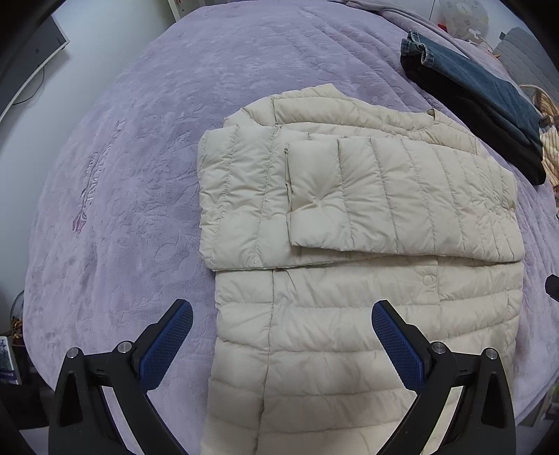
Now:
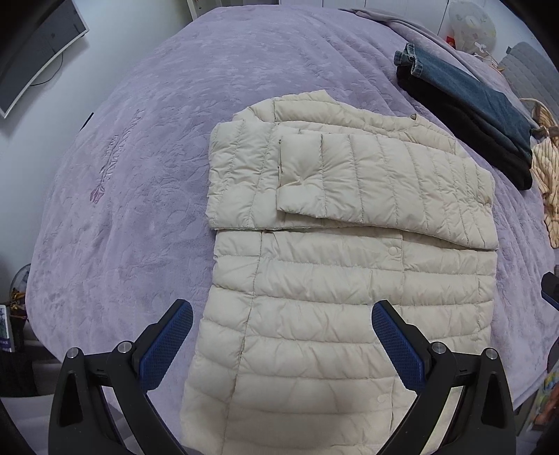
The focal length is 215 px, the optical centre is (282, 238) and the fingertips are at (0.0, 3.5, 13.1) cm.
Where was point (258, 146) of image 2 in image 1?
[259, 159]
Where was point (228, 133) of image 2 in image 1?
[219, 143]
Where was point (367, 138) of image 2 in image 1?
[390, 142]
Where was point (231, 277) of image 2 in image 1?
[240, 332]
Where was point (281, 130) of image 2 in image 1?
[286, 136]
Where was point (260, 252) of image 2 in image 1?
[272, 297]
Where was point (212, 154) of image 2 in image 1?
[202, 172]
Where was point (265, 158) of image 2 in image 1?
[269, 173]
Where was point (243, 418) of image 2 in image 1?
out of view
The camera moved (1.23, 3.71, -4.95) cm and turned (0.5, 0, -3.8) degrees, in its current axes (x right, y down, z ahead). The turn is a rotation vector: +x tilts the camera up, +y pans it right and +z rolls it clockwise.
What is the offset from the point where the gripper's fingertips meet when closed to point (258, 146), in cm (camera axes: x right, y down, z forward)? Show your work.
Same point in image 1: (259, 159)
Lens distortion: too large to triangulate
Depth ~ 25.9 cm
Right of the camera ~ -3.1 cm
Down from the camera ~ -11.8 cm
From the fingertips = (right, down, depth) - fingertips = (-3.1, -11.8, 25.9) - (0.0, 3.5, 13.1) = (-3.1, -15.3, 12.8) cm
Would closing now pinch that exact spot? no
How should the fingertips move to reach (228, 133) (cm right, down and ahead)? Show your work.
Same point in image 1: (219, 143)
Lens distortion: too large to triangulate
Depth ~ 26.3 cm
Right of the camera ~ -7.4 cm
Down from the camera ~ -14.3 cm
From the fingertips = (right, down, depth) - fingertips = (-7.4, -14.3, 26.3) - (0.0, 3.5, 13.1) = (-7.4, -17.8, 13.2) cm
Would closing now pinch that exact spot? no
